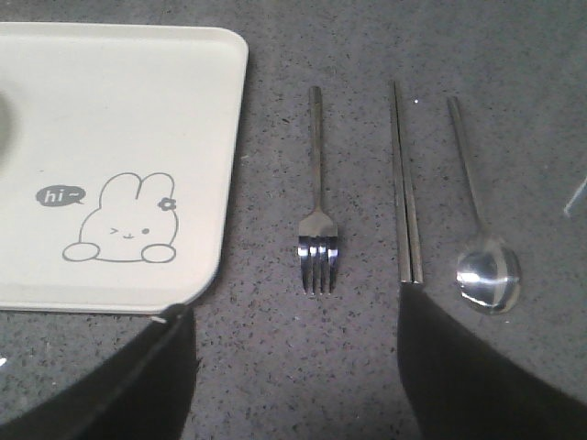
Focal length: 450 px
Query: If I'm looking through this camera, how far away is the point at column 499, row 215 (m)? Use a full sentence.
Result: From the viewpoint of this photo, the point at column 499, row 215 is 0.30 metres away.
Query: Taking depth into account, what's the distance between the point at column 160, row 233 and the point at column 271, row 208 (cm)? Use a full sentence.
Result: The distance of the point at column 160, row 233 from the point at column 271, row 208 is about 7 centimetres.
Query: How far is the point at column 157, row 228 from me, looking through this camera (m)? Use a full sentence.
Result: The point at column 157, row 228 is at a depth of 0.29 metres.
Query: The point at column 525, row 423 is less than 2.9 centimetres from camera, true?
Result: No
